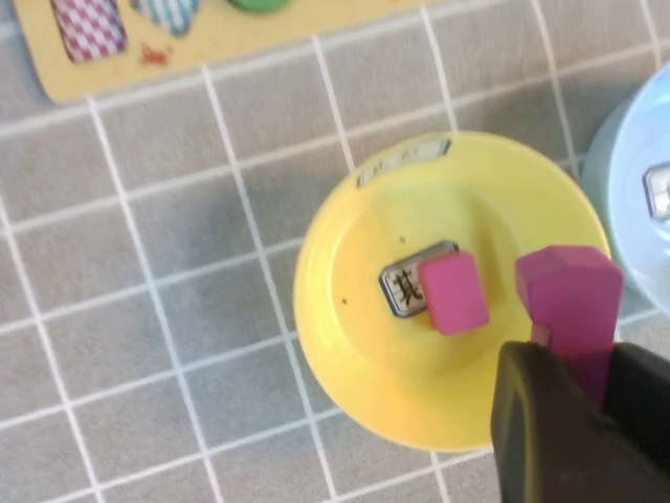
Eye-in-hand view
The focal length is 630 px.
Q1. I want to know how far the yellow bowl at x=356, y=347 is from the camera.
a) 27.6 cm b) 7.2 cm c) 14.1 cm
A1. a

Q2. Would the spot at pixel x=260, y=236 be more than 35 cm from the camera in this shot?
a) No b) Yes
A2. a

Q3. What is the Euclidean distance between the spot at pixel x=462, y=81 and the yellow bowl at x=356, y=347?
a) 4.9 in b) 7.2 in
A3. a

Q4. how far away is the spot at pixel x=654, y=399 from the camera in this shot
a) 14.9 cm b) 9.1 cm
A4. b

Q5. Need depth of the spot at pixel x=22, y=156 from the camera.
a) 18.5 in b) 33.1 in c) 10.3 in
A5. c

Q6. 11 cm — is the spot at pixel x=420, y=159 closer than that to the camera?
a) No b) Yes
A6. a

